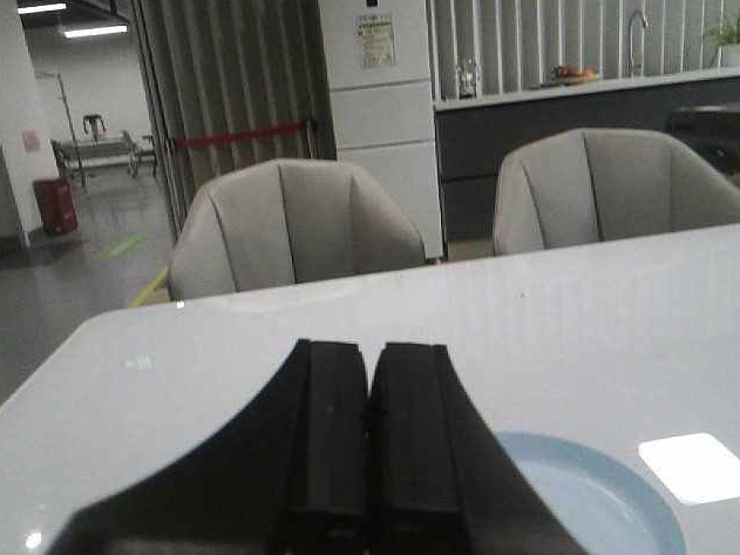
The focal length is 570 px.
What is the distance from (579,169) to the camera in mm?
1131

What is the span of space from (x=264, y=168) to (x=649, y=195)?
0.763 m

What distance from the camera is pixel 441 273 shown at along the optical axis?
88.3 cm

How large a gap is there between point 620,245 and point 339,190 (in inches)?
21.38

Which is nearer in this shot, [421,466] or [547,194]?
[421,466]

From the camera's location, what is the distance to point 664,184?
3.559 ft

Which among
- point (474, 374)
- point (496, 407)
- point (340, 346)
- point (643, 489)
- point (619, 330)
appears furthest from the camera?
point (619, 330)

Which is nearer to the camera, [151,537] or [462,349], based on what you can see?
[151,537]

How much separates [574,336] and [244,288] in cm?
69.5

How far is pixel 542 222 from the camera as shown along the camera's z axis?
110.1cm

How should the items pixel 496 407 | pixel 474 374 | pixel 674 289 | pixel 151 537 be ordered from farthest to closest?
1. pixel 674 289
2. pixel 474 374
3. pixel 496 407
4. pixel 151 537

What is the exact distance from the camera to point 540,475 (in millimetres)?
424

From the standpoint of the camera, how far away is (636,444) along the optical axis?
0.443m

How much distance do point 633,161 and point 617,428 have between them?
79.2cm

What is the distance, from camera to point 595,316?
67.2cm

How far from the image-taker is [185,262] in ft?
3.448

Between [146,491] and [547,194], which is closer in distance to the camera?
[146,491]

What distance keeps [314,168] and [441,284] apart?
486mm

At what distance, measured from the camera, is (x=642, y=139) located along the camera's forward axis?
1115 mm

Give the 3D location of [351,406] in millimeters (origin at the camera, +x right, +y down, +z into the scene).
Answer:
(-3, 21, 95)

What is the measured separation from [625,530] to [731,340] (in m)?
0.307

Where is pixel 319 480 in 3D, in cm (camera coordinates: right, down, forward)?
(-0.7, 2.7, 7.8)

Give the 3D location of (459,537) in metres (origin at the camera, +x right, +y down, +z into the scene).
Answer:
(0.011, 0.031, 0.072)
